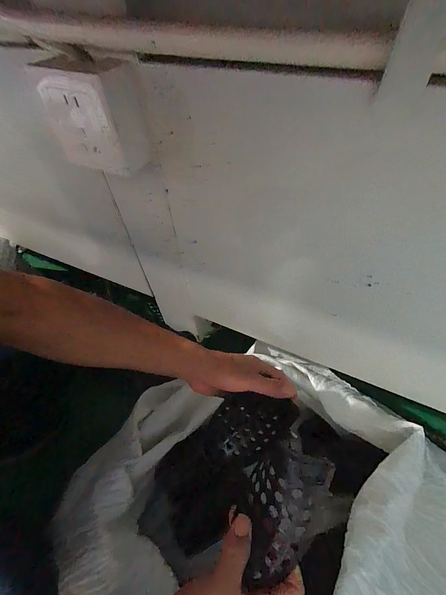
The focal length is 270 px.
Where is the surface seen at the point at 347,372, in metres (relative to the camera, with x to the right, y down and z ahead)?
(0.212, 0.128, 0.458)

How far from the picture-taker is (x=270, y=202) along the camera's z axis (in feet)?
0.920

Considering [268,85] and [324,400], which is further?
[324,400]

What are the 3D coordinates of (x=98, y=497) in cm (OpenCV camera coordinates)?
(-18.0, 28.9, 38.8)

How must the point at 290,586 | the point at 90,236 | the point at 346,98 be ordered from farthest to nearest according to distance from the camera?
the point at 90,236, the point at 290,586, the point at 346,98

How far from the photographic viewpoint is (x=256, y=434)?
39.3 cm

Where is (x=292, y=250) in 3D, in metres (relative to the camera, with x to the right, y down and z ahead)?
(0.082, -0.055, 0.313)

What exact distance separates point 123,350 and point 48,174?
1.129 feet

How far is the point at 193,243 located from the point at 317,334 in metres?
0.231

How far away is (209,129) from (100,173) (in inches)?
6.97

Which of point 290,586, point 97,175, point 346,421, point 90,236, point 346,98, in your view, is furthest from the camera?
point 90,236

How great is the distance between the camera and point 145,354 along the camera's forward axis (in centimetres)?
34.3

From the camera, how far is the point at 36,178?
1.529 feet

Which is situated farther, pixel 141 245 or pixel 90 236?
pixel 90 236

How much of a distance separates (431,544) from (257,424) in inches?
11.56

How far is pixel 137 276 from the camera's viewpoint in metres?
0.550

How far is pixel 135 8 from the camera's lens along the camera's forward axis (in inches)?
8.22

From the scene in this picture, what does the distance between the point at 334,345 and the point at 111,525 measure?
41.8 cm

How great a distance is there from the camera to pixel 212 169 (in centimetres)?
28.3

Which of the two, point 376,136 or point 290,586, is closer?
point 376,136

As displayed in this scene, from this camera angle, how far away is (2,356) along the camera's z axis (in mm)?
536

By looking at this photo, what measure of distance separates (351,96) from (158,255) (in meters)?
0.339

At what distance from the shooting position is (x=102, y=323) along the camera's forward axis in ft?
1.075
